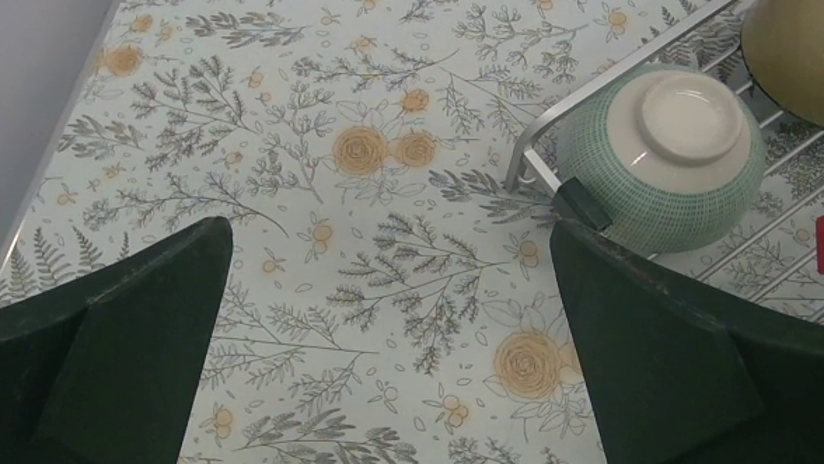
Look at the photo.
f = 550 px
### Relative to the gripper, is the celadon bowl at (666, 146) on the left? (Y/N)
N

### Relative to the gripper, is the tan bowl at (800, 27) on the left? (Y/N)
N

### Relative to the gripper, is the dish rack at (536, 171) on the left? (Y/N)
N

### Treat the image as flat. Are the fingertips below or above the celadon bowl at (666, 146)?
In the image, the fingertips are below the celadon bowl at (666, 146).

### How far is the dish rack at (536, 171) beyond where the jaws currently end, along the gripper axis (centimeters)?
11.4 centimeters or so.

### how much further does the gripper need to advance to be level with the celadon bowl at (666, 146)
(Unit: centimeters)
The celadon bowl at (666, 146) is 9.7 centimeters ahead.

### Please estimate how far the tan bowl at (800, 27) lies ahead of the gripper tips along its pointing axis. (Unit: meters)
Approximately 0.174 meters.

